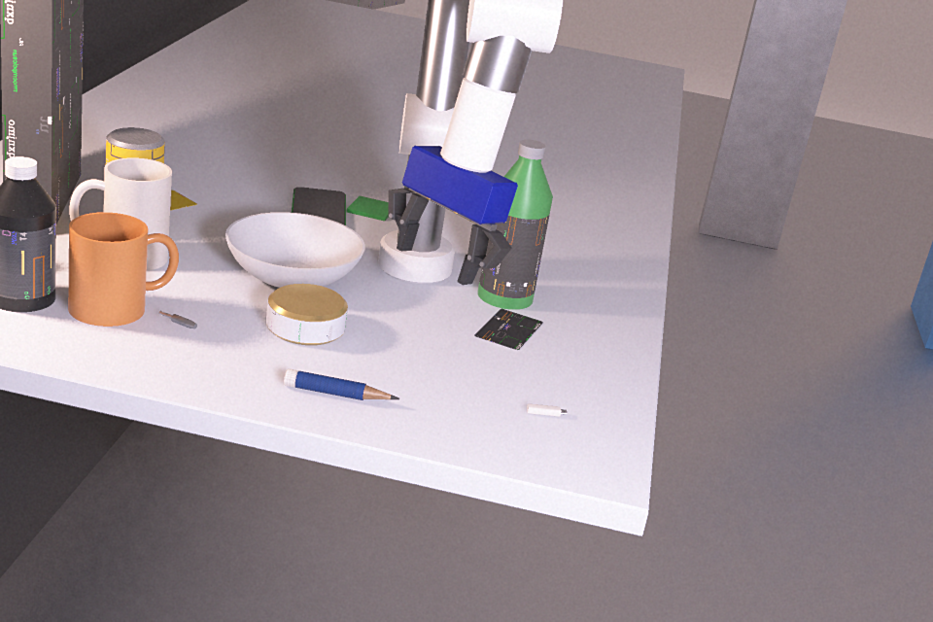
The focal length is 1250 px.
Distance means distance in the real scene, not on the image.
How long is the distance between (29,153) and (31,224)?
19.7 centimetres

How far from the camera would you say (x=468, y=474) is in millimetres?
1152

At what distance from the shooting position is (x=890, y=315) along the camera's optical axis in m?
3.72

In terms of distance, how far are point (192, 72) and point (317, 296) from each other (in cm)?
91.3

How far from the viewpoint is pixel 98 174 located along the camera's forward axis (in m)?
1.65

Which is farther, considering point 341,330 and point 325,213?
point 325,213

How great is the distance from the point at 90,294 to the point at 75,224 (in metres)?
0.08

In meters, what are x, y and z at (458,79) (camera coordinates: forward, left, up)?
(1.419, 0.009, 0.263)

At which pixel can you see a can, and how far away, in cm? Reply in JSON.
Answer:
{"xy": [306, 314], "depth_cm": 130.3}

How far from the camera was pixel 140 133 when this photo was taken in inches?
57.51

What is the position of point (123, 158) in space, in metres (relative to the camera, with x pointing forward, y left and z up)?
(1.419, 0.389, 0.173)

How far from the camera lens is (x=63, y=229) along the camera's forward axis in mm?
1482

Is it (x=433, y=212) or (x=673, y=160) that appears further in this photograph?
(x=673, y=160)

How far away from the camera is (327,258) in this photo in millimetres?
1494

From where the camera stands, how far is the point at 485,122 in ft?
3.67

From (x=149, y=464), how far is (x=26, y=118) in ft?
3.99

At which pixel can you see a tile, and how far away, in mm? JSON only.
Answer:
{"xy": [369, 208], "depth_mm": 1670}

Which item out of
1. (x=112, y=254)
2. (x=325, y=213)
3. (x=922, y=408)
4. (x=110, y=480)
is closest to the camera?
(x=112, y=254)

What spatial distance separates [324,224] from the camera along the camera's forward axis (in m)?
1.51
